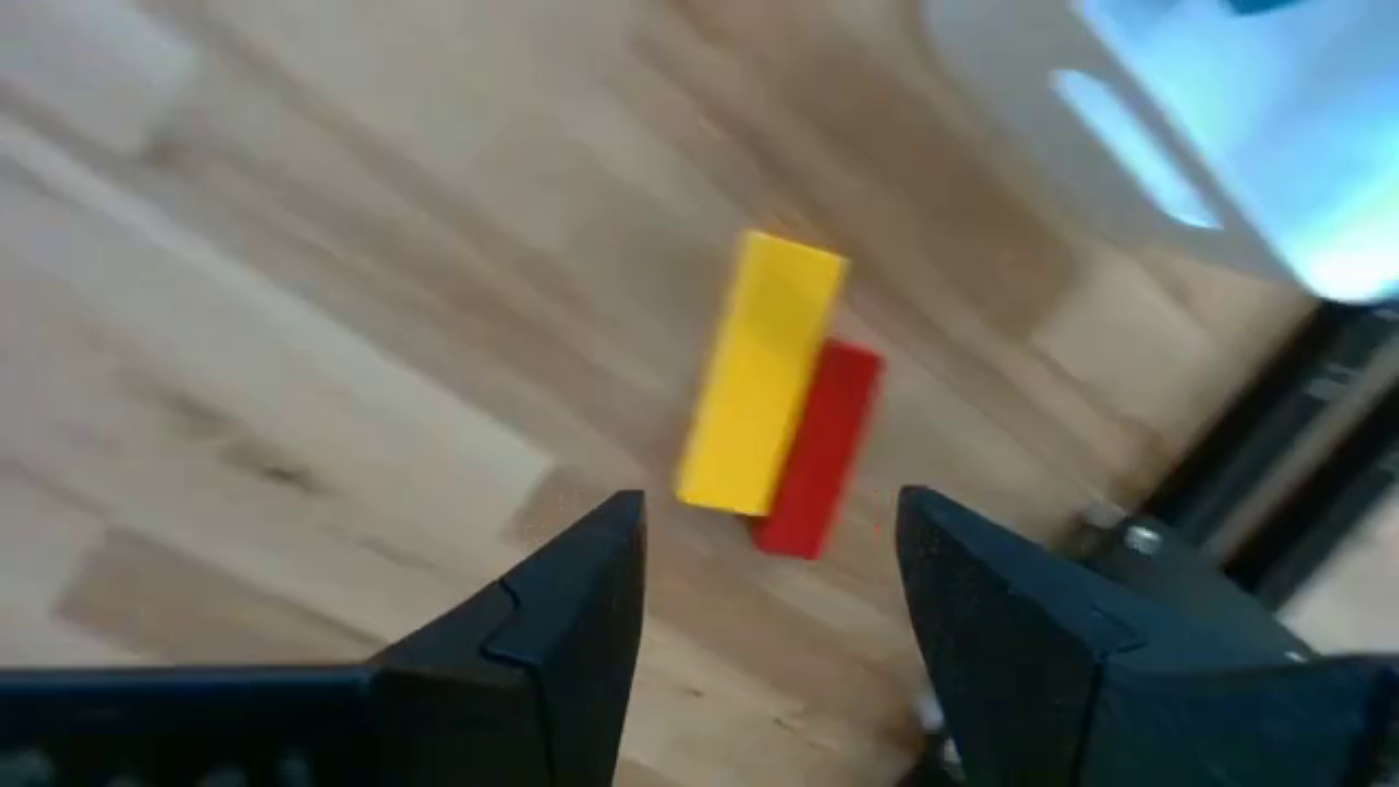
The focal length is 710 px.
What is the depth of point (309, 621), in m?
0.24
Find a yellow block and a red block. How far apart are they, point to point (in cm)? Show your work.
Yellow block: pixel (761, 372), depth ≈ 23.2 cm
Red block: pixel (818, 451), depth ≈ 24.0 cm
Gap in the image plane ≈ 3.3 cm
Depth gap = 24.0 - 23.2 = 0.8 cm
Total distance = sqrt(gap in the image plane^2 + depth gap^2) = sqrt(3.3^2 + 0.8^2) = 3.4 cm
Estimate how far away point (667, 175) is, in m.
0.22
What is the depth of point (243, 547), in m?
0.23
